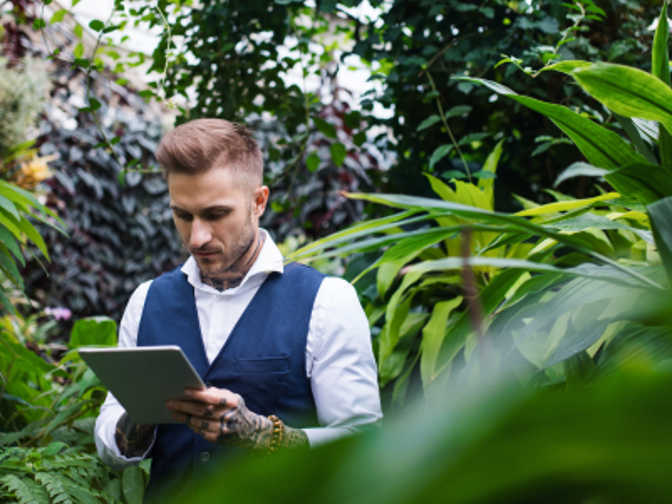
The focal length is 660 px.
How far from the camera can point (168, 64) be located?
7.45ft

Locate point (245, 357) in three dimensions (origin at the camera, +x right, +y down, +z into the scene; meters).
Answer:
(-0.18, 0.21, 1.36)

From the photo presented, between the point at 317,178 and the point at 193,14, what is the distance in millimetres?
2554

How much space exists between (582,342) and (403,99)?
1653 millimetres

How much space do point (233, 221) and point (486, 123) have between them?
126cm

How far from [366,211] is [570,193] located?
725 millimetres

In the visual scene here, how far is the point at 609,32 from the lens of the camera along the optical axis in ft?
7.29

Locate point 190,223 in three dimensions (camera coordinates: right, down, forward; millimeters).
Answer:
(-312, -61, 1412)

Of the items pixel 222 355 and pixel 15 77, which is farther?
pixel 15 77

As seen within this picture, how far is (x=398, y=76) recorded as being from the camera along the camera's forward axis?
2.15 metres

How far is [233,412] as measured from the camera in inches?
45.6

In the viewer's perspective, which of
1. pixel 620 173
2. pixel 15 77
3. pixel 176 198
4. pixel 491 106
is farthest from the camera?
pixel 15 77

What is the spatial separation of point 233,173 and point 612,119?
1.08 meters

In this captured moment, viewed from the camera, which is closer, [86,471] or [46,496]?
[46,496]

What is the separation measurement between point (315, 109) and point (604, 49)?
1090mm

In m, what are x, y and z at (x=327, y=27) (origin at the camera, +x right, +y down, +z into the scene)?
(-0.03, -0.86, 2.50)

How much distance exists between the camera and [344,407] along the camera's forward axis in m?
1.33

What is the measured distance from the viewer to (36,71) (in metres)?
4.27

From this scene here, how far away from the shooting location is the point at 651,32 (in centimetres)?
218

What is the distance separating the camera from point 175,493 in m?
1.32

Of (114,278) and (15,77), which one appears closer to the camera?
(15,77)

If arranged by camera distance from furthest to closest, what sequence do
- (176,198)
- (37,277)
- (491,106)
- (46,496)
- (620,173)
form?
(37,277)
(491,106)
(176,198)
(46,496)
(620,173)

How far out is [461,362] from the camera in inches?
59.5
